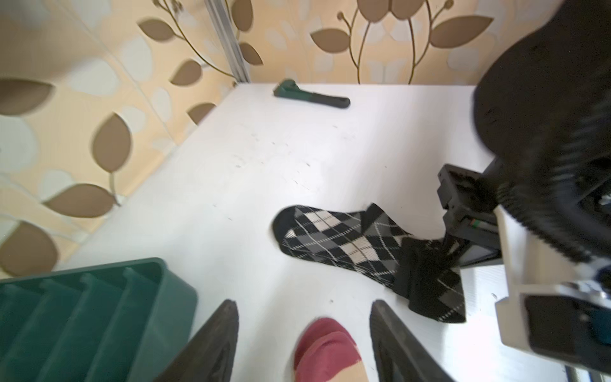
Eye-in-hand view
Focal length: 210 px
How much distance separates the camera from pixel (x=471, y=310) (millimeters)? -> 235
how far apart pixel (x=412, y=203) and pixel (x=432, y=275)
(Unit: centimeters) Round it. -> 11
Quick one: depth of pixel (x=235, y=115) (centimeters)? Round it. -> 58
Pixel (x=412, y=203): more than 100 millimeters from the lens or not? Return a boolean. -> true
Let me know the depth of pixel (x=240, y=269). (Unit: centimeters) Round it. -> 32
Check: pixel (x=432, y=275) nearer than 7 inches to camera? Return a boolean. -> false
